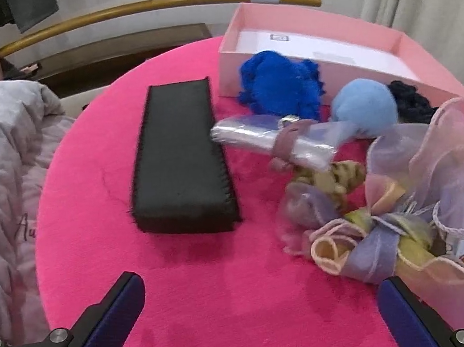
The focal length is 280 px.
I'm about to grab the black case located at <183, 190>. How wide is it? Answer in a sentence.
Measured across, the black case located at <183, 190> comes to 58mm.
Need the closer of the black case located at <183, 190> and the pink box located at <347, 48> to the camera. Answer in a sentence.
Between the black case located at <183, 190> and the pink box located at <347, 48>, the lens is nearest to the black case.
